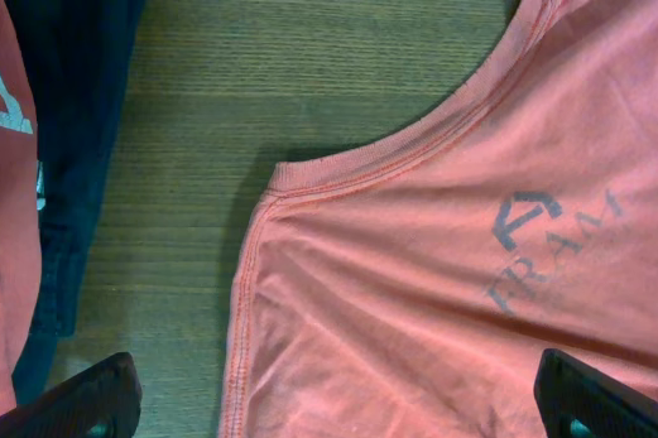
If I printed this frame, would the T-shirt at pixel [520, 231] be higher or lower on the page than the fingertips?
Higher.
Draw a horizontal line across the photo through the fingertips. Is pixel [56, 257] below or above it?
Above.
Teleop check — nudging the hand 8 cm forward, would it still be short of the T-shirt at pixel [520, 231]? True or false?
True.
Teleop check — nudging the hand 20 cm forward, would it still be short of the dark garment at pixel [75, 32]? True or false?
False.
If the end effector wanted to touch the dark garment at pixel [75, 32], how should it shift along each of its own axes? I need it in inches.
Left 4.3 in, up 2.8 in and forward 4.6 in.
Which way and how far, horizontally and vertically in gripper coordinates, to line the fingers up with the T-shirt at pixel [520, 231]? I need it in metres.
Right 0.103 m and down 0.032 m.
